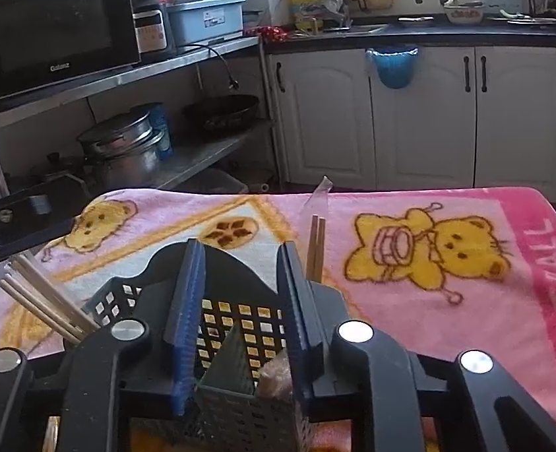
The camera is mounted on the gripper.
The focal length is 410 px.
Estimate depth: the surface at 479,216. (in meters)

0.535

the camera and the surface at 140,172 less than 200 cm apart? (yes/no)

yes

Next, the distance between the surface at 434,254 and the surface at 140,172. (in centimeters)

86.6

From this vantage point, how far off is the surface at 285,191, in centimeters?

176.1

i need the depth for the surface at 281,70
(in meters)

1.564

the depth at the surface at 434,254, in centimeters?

48.2

